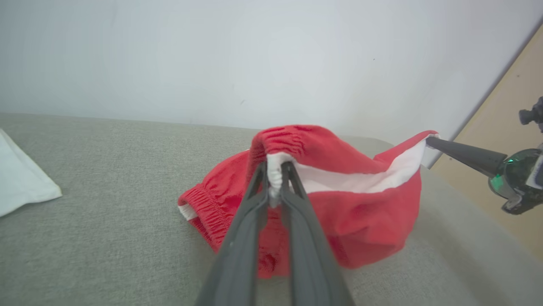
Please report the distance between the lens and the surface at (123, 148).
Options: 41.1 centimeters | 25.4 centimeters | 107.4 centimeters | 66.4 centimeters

25.4 centimeters

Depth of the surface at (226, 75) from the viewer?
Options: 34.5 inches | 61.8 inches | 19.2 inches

19.2 inches

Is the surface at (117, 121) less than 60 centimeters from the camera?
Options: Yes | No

Yes

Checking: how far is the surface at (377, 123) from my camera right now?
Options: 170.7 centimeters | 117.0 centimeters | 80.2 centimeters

80.2 centimeters

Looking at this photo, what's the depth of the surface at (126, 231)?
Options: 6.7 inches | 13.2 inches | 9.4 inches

6.7 inches

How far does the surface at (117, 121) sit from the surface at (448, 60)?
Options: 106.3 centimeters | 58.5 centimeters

106.3 centimeters

